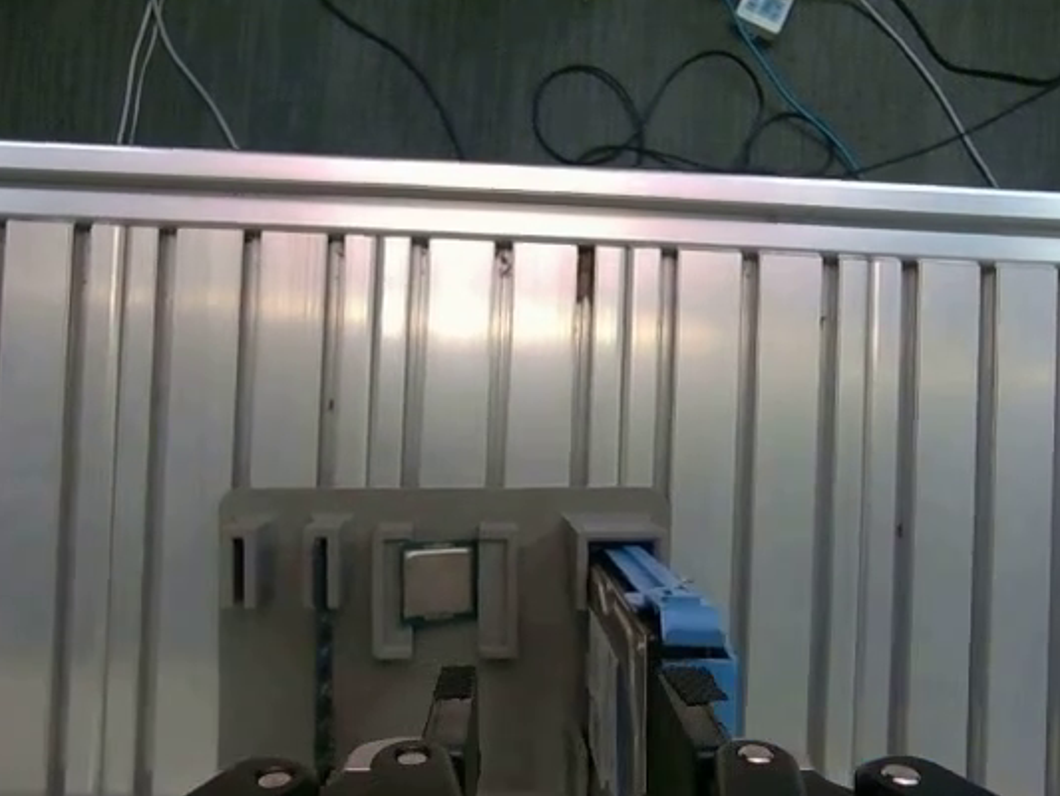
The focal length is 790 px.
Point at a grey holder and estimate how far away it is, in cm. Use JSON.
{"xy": [533, 709], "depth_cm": 36.4}
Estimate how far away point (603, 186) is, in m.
0.381
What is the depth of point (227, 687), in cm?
36.1
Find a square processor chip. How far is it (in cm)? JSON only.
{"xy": [428, 582], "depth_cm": 35.5}
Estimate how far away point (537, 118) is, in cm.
123.7
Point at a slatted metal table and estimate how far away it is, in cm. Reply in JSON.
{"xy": [882, 510], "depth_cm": 38.3}
